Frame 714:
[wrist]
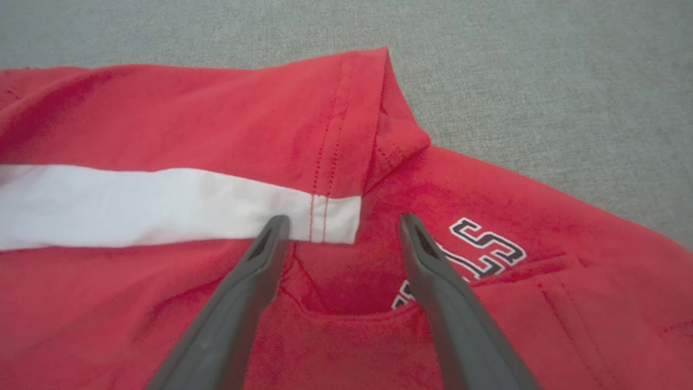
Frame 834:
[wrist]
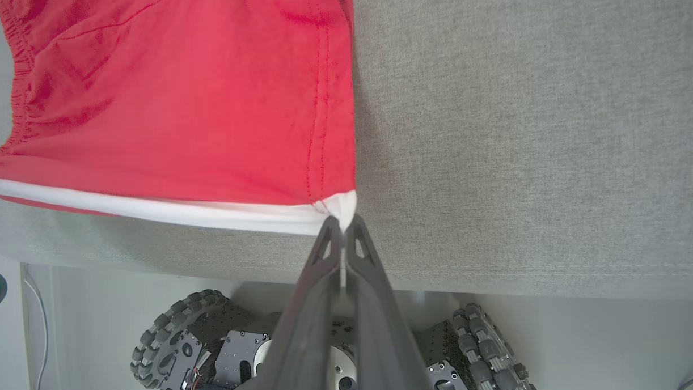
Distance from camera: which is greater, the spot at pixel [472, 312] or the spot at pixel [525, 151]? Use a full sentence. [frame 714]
Of the spot at pixel [472, 312] and the spot at pixel [525, 151], the one with the larger depth is the spot at pixel [525, 151].
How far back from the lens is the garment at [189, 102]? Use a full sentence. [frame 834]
The picture puts the garment at [189, 102] at a depth of 7.6 inches.
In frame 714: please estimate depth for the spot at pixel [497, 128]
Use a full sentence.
Relative to the camera, the spot at pixel [497, 128] sits at a depth of 5.1 inches.
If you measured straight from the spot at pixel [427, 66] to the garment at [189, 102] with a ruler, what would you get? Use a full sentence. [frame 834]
The distance from the spot at pixel [427, 66] to the garment at [189, 102] is 6.2 inches.
